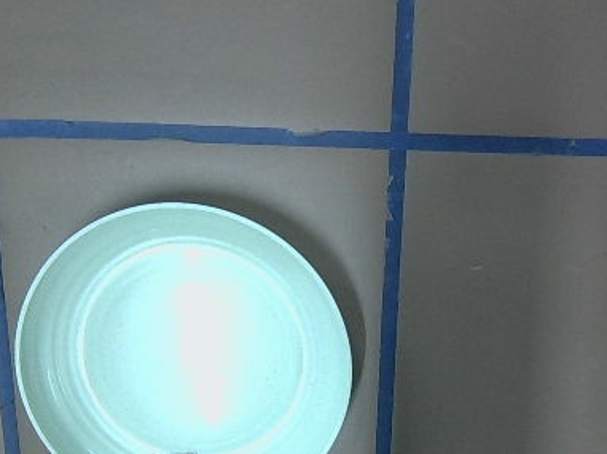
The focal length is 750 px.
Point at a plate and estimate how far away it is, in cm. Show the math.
Location: (182, 362)
Edge pixels: (16, 331), (350, 387)
Size in pixels = sqrt((350 - 16)^2 + (387 - 331)^2) = 339 px
True size ≈ 19.7 cm
Distance from the camera = focal length * true size / size in pixels = 750 * 19.7 / 339 = 43.6 cm
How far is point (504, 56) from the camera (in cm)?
41.4
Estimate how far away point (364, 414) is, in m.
0.47
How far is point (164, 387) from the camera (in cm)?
46.0
